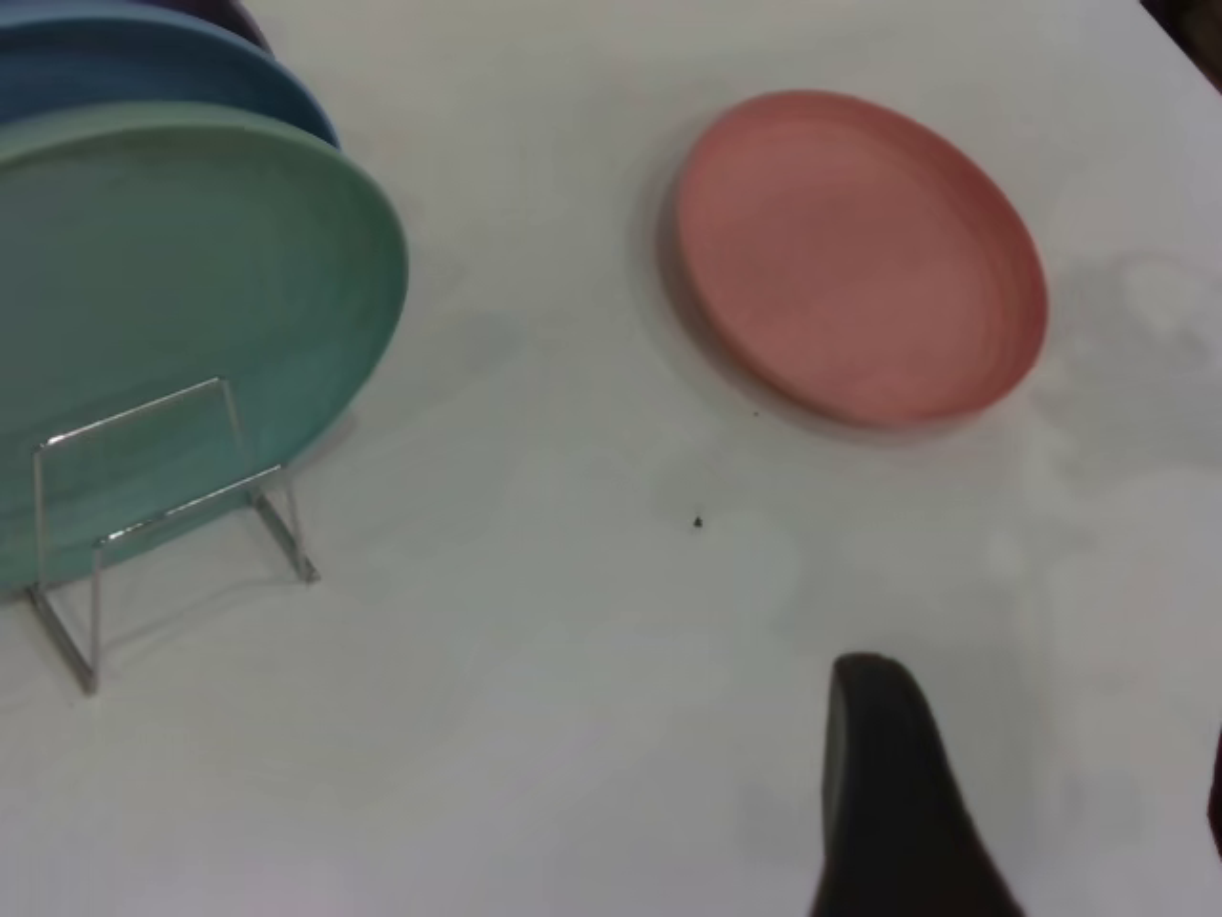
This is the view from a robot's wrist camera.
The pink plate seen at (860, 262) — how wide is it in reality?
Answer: 201 mm.
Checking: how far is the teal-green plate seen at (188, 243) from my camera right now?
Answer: 339 mm.
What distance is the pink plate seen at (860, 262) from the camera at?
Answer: 606 mm.
